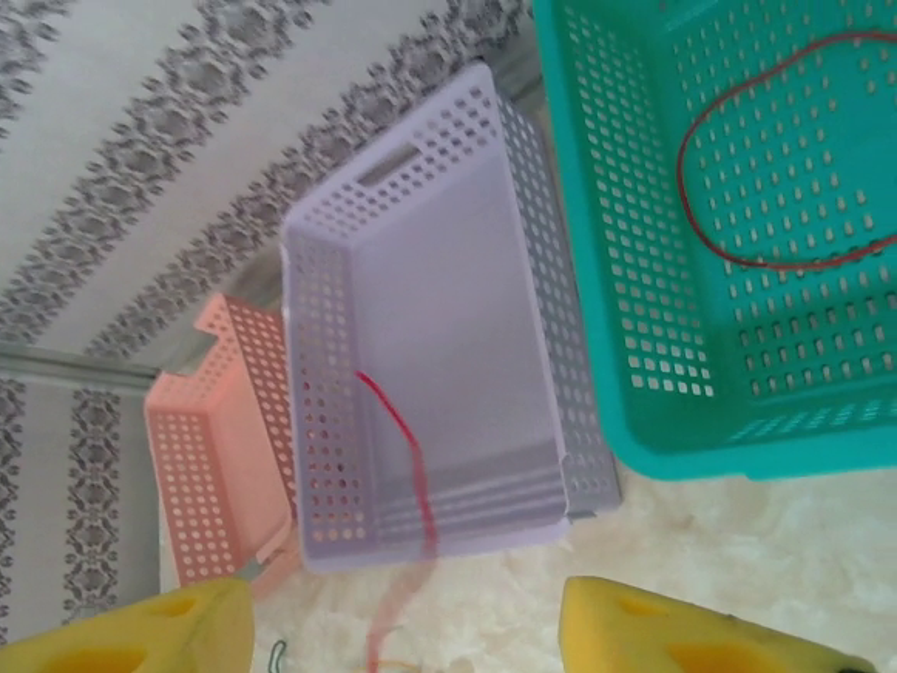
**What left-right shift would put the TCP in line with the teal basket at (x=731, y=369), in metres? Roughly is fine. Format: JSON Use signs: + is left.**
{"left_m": -0.20}

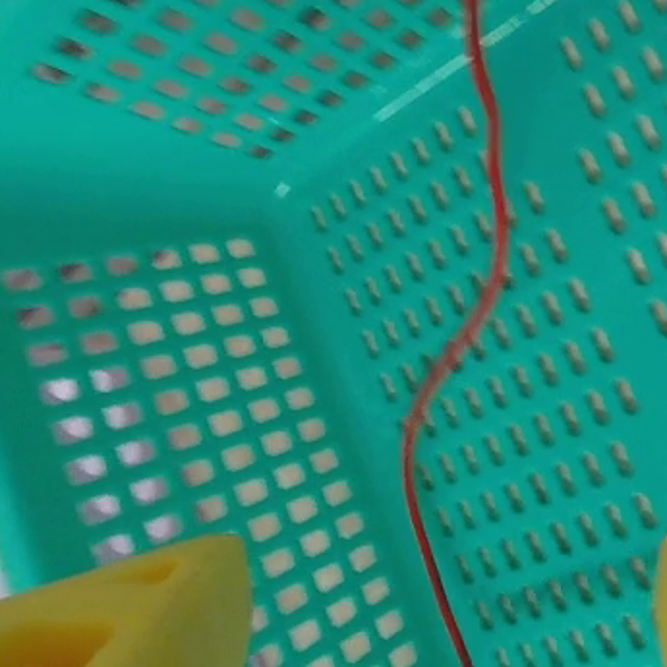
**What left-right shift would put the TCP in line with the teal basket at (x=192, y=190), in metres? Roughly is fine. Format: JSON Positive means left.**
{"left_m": 0.08}

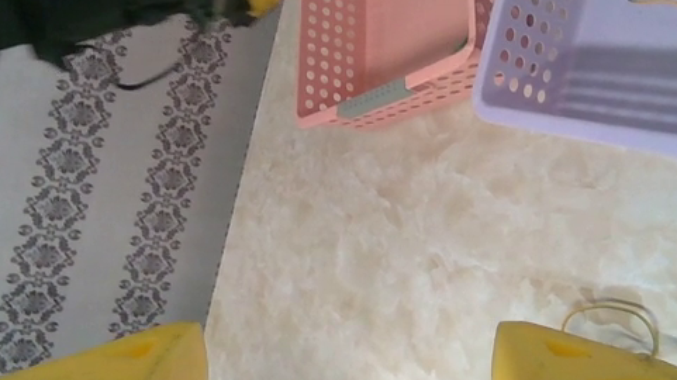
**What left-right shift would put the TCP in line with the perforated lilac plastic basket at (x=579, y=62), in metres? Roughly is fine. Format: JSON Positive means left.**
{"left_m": -0.16}

